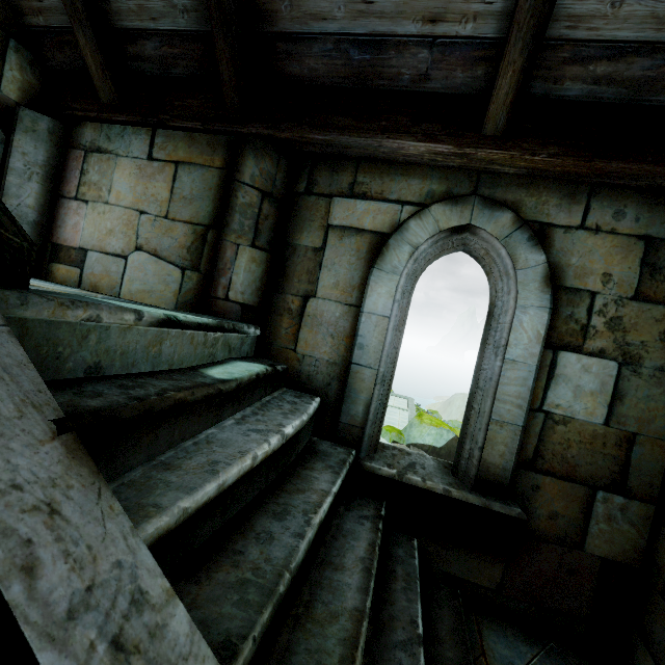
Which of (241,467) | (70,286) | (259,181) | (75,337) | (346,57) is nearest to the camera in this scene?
(75,337)

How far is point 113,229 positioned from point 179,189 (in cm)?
71

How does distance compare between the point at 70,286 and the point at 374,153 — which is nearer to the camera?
the point at 374,153

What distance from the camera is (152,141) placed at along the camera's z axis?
9.32 ft

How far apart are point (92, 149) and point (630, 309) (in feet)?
14.7

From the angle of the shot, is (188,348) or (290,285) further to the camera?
(290,285)

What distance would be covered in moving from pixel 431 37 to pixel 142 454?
2761mm

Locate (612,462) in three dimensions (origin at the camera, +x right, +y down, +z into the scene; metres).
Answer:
(1.93, 0.90, 2.29)

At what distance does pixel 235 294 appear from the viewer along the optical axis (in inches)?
107

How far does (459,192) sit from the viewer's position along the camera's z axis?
2.54 metres

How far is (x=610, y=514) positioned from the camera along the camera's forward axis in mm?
2283

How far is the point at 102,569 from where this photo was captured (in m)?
0.73

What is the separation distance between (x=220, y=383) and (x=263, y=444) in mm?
365

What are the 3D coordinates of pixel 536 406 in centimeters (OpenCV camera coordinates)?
(147, 54, 239)

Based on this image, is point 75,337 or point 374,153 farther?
point 374,153

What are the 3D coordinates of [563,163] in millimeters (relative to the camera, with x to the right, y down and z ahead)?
(1467, -1071, 2109)

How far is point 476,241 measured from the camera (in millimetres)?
2545

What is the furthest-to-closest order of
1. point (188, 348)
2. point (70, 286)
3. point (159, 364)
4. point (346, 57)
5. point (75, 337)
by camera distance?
point (70, 286) → point (346, 57) → point (188, 348) → point (159, 364) → point (75, 337)

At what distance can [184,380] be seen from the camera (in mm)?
1548

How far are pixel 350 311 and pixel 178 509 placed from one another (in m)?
1.92

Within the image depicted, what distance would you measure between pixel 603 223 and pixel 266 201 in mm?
2498

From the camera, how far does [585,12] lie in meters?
1.81

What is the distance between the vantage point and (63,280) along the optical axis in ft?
9.86
